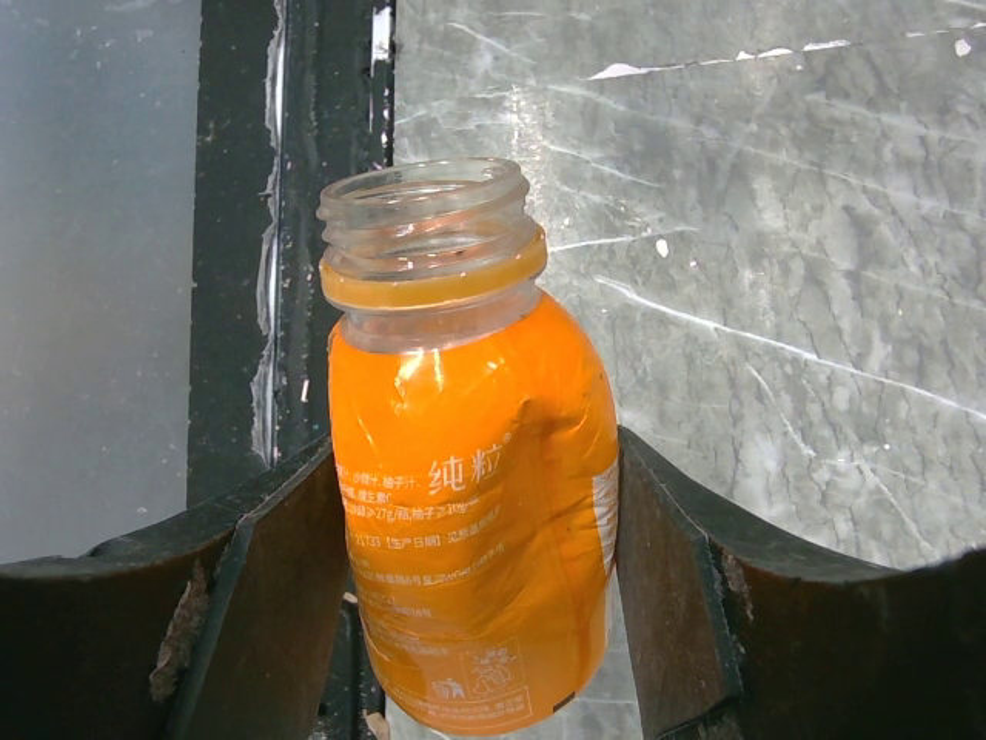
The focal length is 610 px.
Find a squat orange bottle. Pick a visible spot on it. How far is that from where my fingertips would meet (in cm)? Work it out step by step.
Where the fingertips would meet: pixel (482, 442), depth ~ 14.9 cm
Squat orange bottle: pixel (462, 509), depth ~ 9.8 cm
Forward = object depth - fingertip depth = 9.8 - 14.9 = -5.1 cm
Right of the fingertips ~ -0.1 cm
Down from the fingertips ~ 0.5 cm
Total distance = sqrt(forward**2 + right**2 + down**2) = sqrt((-5.1)**2 + (-0.1)**2 + 0.5**2) = 5.1 cm
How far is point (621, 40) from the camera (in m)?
0.283
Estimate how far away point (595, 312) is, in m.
0.278
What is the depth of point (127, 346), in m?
0.343
